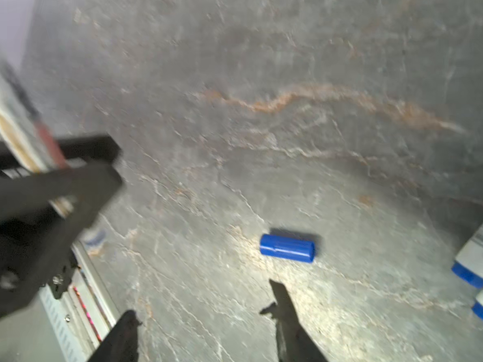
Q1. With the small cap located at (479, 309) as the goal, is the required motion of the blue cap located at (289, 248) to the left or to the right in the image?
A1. right

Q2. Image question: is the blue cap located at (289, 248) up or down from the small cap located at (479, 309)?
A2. up

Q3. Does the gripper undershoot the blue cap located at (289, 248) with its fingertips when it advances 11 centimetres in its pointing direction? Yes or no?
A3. no

